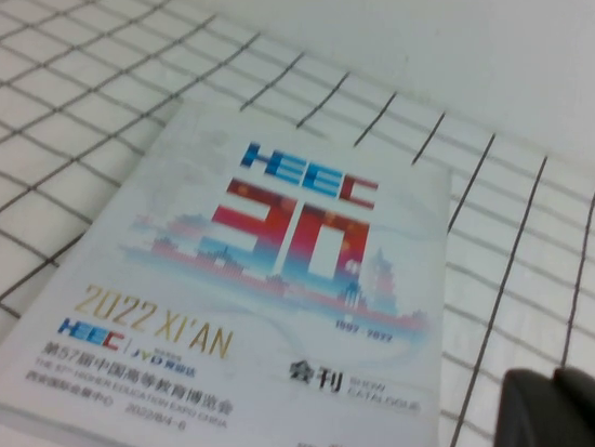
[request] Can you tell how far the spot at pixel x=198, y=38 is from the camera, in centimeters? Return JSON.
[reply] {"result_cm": 61.7}
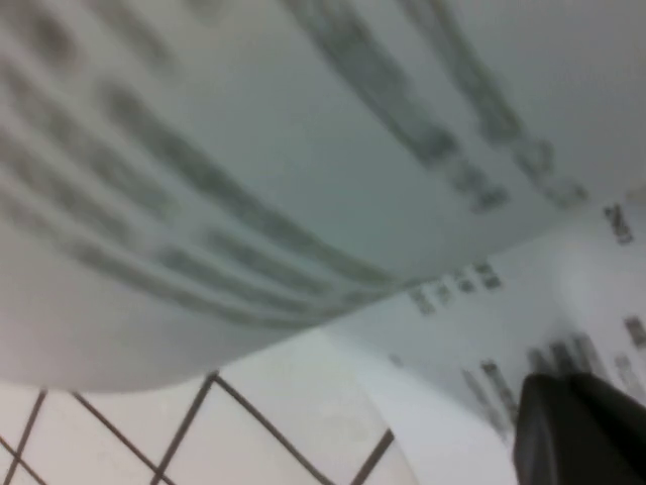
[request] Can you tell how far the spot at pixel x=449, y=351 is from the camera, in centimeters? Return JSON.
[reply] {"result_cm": 14.1}
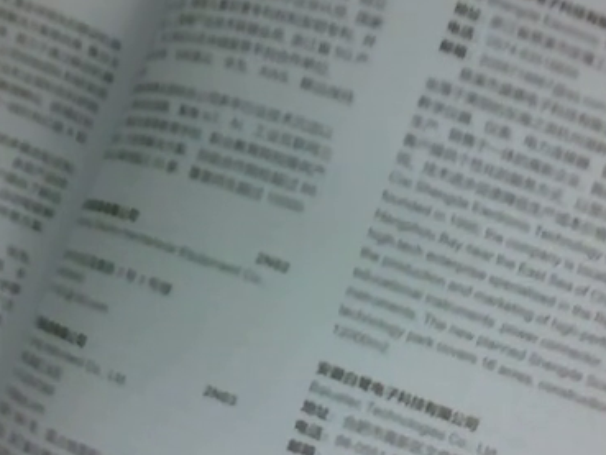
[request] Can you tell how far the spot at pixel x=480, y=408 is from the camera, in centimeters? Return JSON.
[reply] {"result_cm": 23.7}
